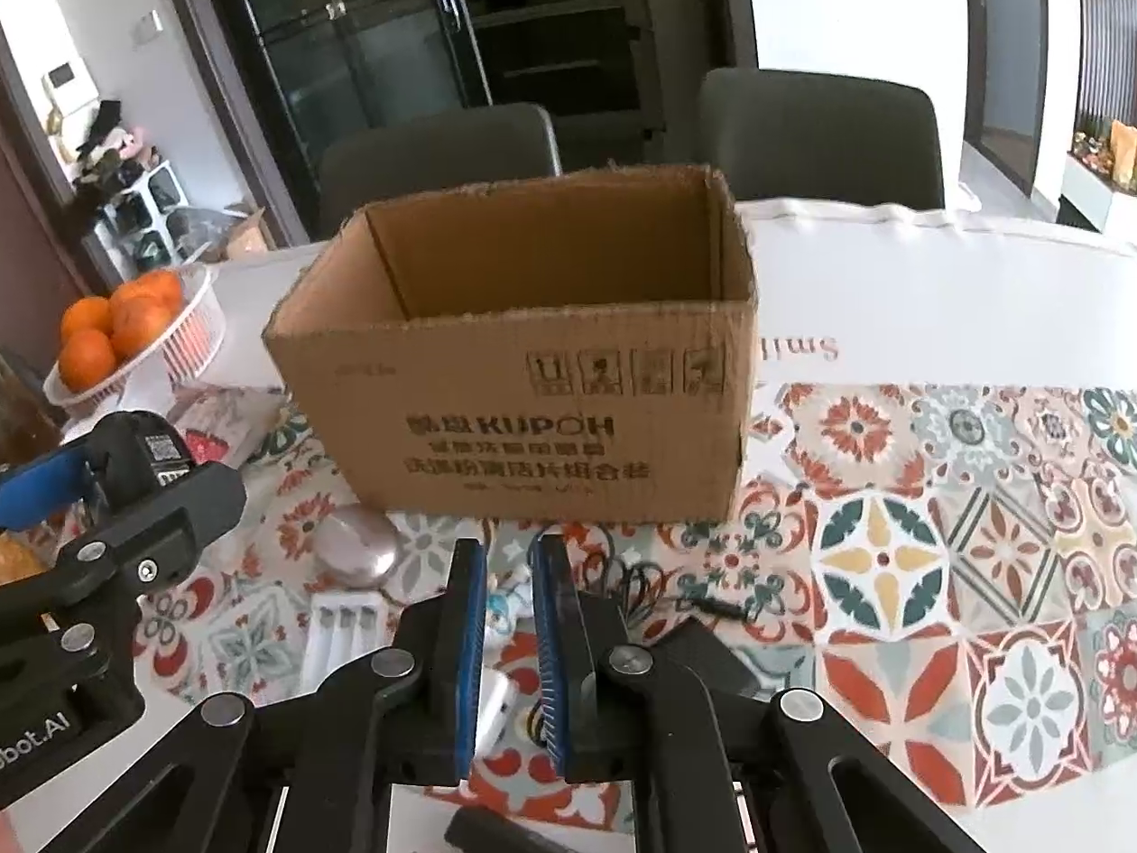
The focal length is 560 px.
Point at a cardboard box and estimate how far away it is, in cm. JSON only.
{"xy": [521, 349], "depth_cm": 22.6}
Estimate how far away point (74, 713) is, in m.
0.063
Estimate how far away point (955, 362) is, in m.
0.331
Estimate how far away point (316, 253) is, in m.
0.718
